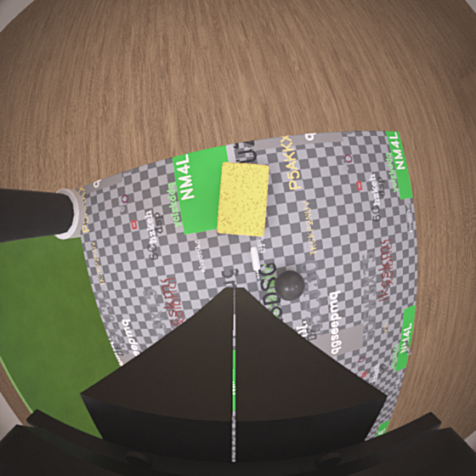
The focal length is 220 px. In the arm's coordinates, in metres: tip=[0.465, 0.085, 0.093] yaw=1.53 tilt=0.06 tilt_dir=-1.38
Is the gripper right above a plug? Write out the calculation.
Plug: pixel (255, 260)
Spot straight below the gripper: (241, 255)
Error right in the picture ≈ 0.018 m
Error up in the picture ≈ -0.005 m
Picture right, in the arm's axes = (cos(yaw), sin(yaw)) = (cos(1.53), sin(1.53)) = (0.041, 0.999)
Picture up, in the arm's axes = (-sin(yaw), cos(yaw)) = (-0.999, 0.041)
Move = error right × picture right + error up × picture up = 0.018 × (0.041, 0.999) + (-0.005) × (-0.999, 0.041) = (0.006, 0.018) m
Target = tip + move = (0.465, 0.085) + (0.006, 0.018) = (0.471, 0.103) m
Distance to move = √(0.006² + 0.018²) = 0.019 m
Lined up (within 0.02 m)? 0.019 < 0.02, so yes
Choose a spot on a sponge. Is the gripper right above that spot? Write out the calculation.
Sponge: pixel (243, 199)
Spot straight below the gripper: (241, 255)
Error right in the picture ≈ 0.002 m
Error up in the picture ≈ 0.076 m
Picture right, in the arm's axes = (cos(yaw), sin(yaw)) = (cos(1.53), sin(1.53)) = (0.041, 0.999)
Picture up, in the arm's axes = (-sin(yaw), cos(yaw)) = (-0.999, 0.041)
Move = error right × picture right + error up × picture up = 0.002 × (0.041, 0.999) + 0.076 × (-0.999, 0.041) = (-0.076, 0.005) m
Target = tip + move = (0.465, 0.085) + (-0.076, 0.005) = (0.389, 0.090) m
Distance to move = √((-0.076)² + 0.005²) = 0.076 m
Lined up (within 0.02 m)? 0.076 ≥ 0.02, so no
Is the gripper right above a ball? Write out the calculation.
Ball: pixel (289, 285)
Spot straight below the gripper: (241, 255)
Error right in the picture ≈ 0.061 m
Error up in the picture ≈ -0.032 m
Picture right, in the arm's axes = (cos(yaw), sin(yaw)) = (cos(1.53), sin(1.53)) = (0.041, 0.999)
Picture up, in the arm's axes = (-sin(yaw), cos(yaw)) = (-0.999, 0.041)
Move = error right × picture right + error up × picture up = 0.061 × (0.041, 0.999) + (-0.032) × (-0.999, 0.041) = (0.034, 0.060) m
Target = tip + move = (0.465, 0.085) + (0.034, 0.060) = (0.499, 0.145) m
Distance to move = √(0.034² + 0.060²) = 0.069 m
Lined up (within 0.02 m)? 0.069 ≥ 0.02, so no
